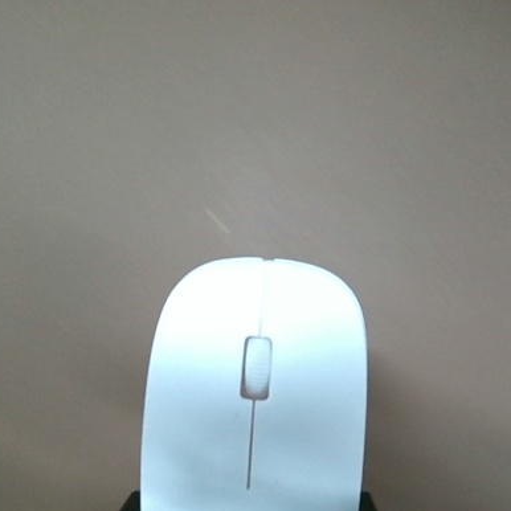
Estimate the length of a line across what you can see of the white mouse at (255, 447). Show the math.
True size ~ 5.7 cm
Edges: (142, 441), (361, 454)
Apparent size = sqrt((361 - 142)**2 + (454 - 441)**2) = 219 px
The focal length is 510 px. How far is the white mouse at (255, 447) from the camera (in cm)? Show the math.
Distance = focal length * true size / apparent size = 510 * 5.7 / 219 = 13.3 cm
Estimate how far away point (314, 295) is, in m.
0.13
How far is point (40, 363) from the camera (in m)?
0.26
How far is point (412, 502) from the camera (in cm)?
25.5
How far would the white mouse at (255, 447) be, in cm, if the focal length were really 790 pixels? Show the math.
Distance = focal length * true size / apparent size = 790 * 5.7 / 219 = 20.6 cm
